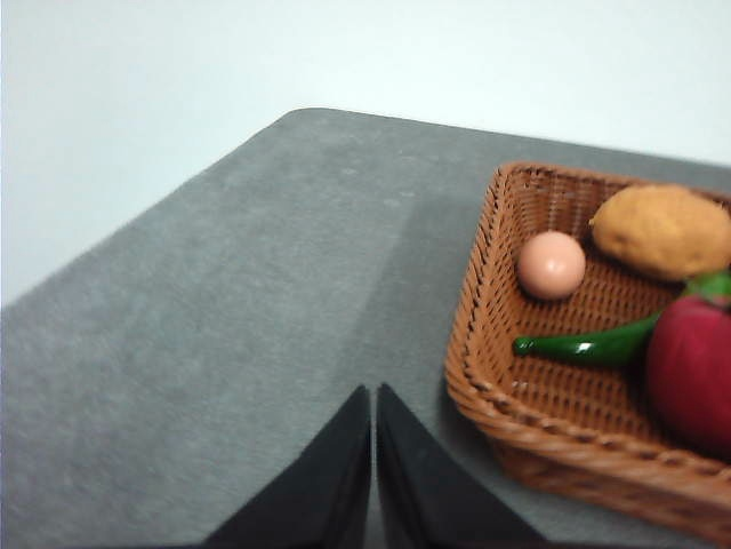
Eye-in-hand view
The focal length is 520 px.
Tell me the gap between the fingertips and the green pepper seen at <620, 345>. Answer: 216 millimeters
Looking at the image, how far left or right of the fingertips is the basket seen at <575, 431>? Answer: 74 millimeters to the right
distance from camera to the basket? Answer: 194 millimeters
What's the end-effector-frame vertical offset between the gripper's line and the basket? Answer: 52 millimeters down
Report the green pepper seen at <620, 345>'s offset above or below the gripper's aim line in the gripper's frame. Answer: 68 millimeters down
